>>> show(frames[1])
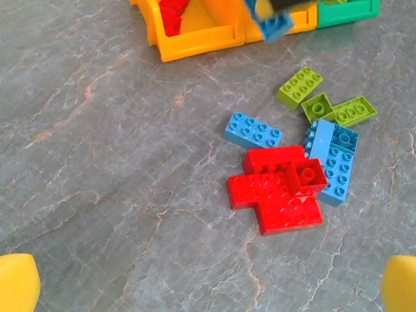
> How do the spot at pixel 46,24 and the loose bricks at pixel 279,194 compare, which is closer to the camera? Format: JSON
{"result": "loose bricks at pixel 279,194"}
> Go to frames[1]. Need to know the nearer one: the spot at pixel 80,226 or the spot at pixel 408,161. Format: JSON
{"result": "spot at pixel 80,226"}
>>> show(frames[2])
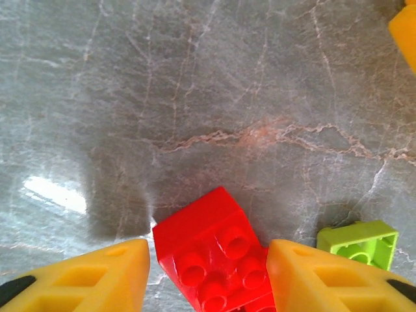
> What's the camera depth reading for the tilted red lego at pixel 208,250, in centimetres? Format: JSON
{"result_cm": 8.5}
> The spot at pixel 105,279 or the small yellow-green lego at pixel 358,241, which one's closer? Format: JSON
{"result": "spot at pixel 105,279"}
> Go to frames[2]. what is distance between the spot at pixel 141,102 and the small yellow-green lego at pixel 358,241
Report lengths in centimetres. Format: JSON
{"result_cm": 10.2}
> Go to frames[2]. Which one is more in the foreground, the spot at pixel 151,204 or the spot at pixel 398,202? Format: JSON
{"result": "spot at pixel 151,204"}
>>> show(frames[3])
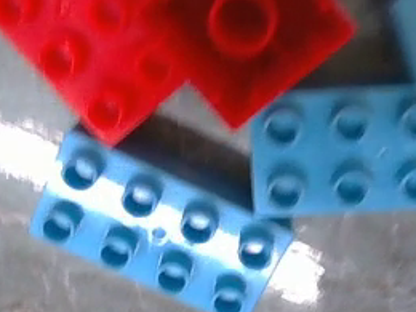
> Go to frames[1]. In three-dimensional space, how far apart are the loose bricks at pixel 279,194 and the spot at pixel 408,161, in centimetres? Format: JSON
{"result_cm": 19.7}
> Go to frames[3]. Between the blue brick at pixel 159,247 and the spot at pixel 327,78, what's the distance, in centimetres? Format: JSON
{"result_cm": 6.2}
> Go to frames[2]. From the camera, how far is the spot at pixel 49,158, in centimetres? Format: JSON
{"result_cm": 8.4}
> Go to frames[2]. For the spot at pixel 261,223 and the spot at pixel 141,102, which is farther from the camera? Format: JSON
{"result": "spot at pixel 261,223"}
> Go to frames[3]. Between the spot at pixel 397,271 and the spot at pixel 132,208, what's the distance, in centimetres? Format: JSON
{"result_cm": 8.1}
